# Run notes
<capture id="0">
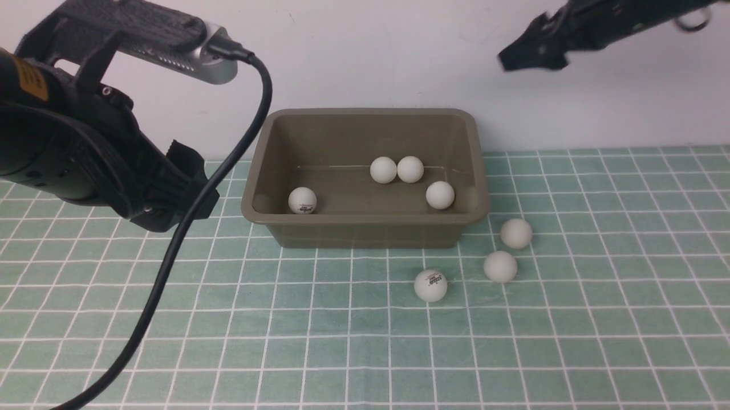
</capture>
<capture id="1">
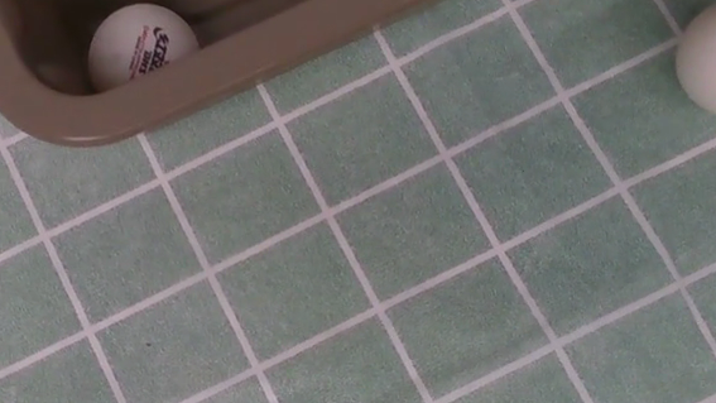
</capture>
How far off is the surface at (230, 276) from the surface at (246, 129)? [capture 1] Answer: 56 mm
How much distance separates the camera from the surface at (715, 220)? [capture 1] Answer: 419 mm
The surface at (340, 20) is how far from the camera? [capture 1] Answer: 338 mm
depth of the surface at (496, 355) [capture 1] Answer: 401 mm
